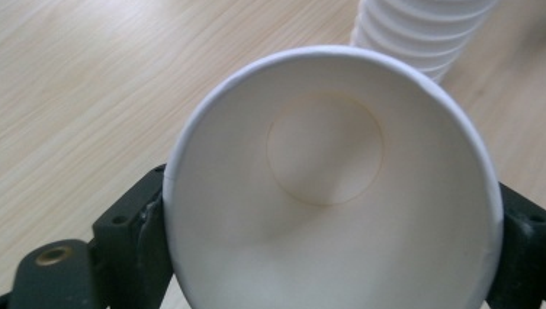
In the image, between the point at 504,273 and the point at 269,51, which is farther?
the point at 269,51

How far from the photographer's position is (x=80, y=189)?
224 mm

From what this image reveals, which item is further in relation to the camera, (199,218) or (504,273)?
(199,218)

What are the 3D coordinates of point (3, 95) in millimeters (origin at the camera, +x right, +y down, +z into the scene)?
(-216, -48, 257)

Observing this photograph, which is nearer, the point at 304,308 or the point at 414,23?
the point at 304,308

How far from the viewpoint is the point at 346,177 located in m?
0.130

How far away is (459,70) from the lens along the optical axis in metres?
0.255

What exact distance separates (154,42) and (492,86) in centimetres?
28.4

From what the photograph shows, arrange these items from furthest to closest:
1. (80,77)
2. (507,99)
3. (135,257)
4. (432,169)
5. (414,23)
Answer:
(80,77), (507,99), (414,23), (432,169), (135,257)

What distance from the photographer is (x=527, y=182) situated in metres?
0.215

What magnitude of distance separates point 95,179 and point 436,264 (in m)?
0.224

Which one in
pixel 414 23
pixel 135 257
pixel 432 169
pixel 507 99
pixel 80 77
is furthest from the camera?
pixel 80 77

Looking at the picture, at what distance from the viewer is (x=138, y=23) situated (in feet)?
0.937

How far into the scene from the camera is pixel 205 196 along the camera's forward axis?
89 millimetres

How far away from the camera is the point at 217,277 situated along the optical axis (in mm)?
86

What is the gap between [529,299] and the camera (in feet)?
0.213

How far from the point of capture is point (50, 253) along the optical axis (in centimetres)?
6.3

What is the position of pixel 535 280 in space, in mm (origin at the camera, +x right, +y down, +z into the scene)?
(55, 26, 64)

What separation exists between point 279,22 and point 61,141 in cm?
20.2

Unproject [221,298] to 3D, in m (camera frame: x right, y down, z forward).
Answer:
(-0.014, 0.038, 0.083)

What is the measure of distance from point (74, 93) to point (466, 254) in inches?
11.20

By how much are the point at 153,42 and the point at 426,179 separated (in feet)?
0.852

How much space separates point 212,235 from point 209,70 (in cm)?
19.9
